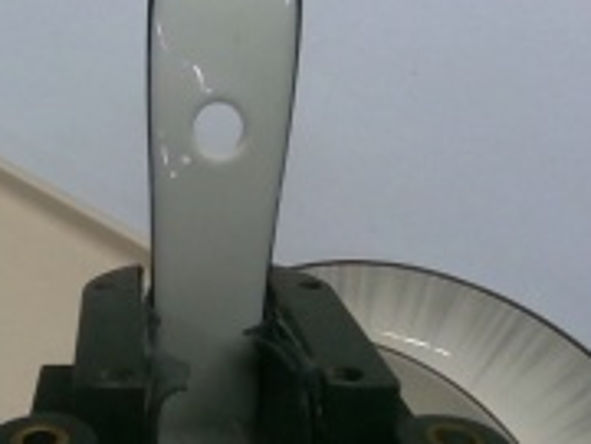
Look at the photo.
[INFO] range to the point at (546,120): 34.2 cm
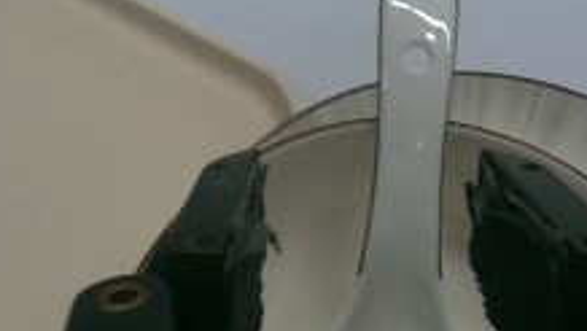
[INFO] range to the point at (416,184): 11.8 cm
